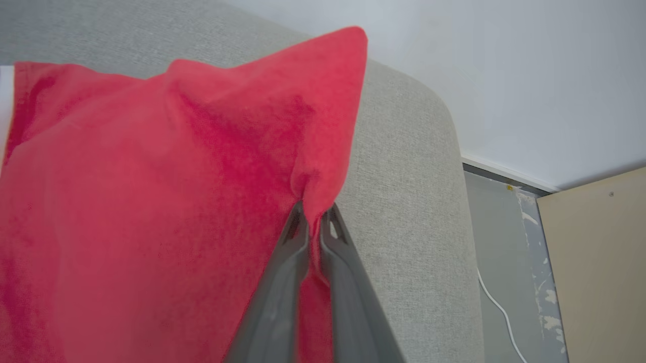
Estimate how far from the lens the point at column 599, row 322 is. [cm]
Depth: 65.0 cm.
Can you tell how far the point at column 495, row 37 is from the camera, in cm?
It's 39.6 cm away.
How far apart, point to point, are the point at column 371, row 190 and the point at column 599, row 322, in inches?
It comes to 36.0 in.
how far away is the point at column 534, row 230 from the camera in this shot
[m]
Its depth is about 0.824 m.
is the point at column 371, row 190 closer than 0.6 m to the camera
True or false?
true
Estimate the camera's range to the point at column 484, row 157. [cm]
Maybe 69.0 cm.
